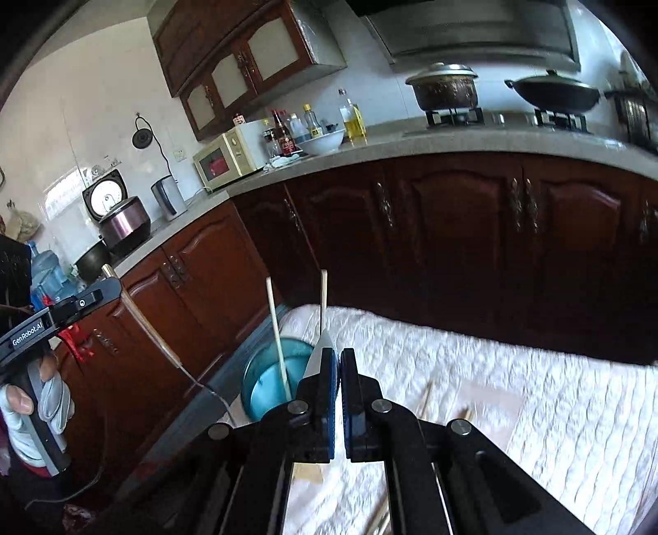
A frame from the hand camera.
The brown mat seen at (493, 405) is at a depth of 27 cm.
From the lens, point (339, 238) is about 95 cm away.
From where the picture was taken, the white quilted cloth seen at (515, 388) is about 25 cm away.
